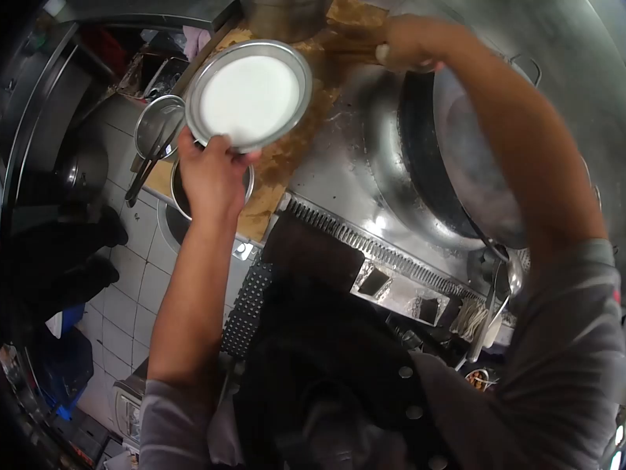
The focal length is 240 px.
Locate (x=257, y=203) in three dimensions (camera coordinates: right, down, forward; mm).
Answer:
(-102, -58, 434)

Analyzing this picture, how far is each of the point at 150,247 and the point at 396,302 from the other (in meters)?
1.253

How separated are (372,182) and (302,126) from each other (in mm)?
196

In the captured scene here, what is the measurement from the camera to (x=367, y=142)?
0.495 metres

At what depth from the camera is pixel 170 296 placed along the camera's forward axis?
235 mm

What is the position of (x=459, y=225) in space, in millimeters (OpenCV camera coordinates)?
(304, -19, 438)

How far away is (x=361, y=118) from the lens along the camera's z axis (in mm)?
481

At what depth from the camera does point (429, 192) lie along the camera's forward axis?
0.424m

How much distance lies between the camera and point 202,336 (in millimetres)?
239

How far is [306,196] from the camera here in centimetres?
50.2

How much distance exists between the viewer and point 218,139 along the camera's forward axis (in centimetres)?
24.2

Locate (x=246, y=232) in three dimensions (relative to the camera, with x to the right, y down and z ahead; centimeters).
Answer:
(-12.5, -0.4, 44.0)

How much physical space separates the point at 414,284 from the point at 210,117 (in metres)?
0.519

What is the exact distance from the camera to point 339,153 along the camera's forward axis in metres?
0.491

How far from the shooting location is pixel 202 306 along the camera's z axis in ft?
0.788

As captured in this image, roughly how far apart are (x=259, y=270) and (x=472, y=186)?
3.503ft

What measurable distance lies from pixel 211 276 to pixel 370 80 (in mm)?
514
